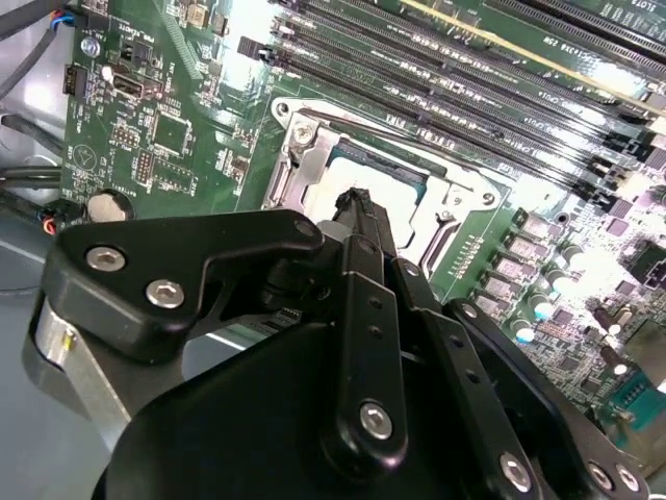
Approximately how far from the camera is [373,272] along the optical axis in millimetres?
112

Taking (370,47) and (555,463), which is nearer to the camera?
(555,463)

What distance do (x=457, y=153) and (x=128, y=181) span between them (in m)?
0.15

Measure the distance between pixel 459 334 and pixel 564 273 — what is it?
0.351 ft

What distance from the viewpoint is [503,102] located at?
15.8 cm

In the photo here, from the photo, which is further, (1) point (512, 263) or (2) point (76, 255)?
(1) point (512, 263)

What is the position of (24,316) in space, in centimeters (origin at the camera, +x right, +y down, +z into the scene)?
(-13.9, 3.1, 18.4)

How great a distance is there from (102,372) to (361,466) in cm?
4.4

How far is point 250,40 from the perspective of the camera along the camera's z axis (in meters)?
0.17

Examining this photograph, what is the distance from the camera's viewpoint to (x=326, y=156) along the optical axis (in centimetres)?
17.2

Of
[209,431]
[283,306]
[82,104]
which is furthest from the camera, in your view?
[82,104]

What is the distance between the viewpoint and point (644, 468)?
184 millimetres

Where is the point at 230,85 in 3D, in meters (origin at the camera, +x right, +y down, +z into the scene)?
(-0.043, -0.068, 0.175)

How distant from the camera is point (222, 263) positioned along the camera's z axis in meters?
0.09

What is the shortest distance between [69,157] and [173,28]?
0.09 meters

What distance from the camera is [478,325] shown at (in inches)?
4.66

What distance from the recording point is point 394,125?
168mm

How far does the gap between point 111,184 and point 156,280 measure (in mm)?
153

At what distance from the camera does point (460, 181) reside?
17.2cm

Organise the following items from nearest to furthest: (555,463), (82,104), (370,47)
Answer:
(555,463) < (370,47) < (82,104)

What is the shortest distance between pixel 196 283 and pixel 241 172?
0.388 feet

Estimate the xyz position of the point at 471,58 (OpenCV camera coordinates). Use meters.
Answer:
(0.053, -0.071, 0.154)

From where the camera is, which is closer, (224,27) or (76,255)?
(76,255)
